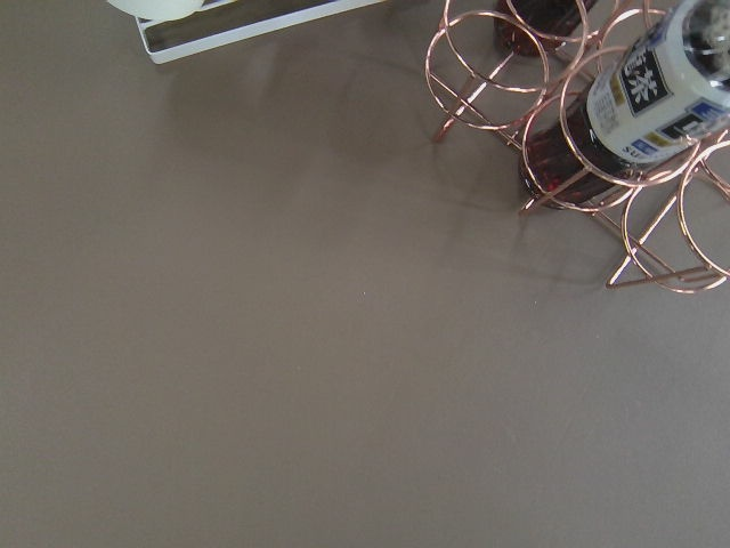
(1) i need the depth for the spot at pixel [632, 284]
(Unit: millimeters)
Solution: 418
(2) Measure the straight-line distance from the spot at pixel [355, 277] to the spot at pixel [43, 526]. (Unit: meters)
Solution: 0.279
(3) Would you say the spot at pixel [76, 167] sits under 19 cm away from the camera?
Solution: no
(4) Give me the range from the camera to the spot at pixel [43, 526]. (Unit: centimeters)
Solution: 36.6
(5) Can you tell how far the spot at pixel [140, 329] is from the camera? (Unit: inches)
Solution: 15.3
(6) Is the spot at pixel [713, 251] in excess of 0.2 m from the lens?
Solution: yes
